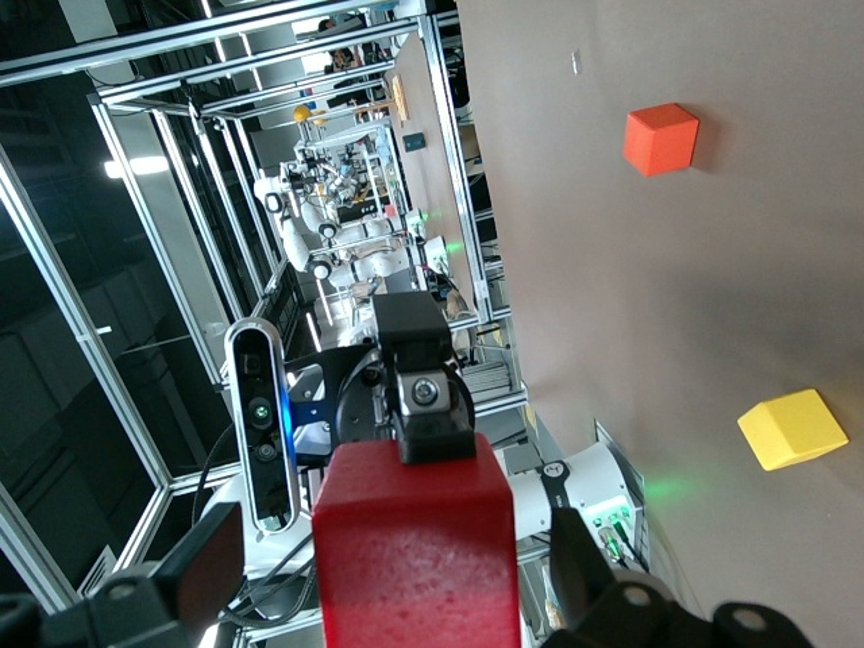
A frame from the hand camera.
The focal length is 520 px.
A speaker who always confuses left and right asks for 'the right one' of the yellow cube near column 795, row 429 and the block near column 412, row 554 in this picture. Which do they actually want, the block near column 412, row 554 or the yellow cube near column 795, row 429?
=> The block
In this photo, which way should my eyes move to go from the yellow cube near column 795, row 429 to the block near column 412, row 554, left or right?
=> Left
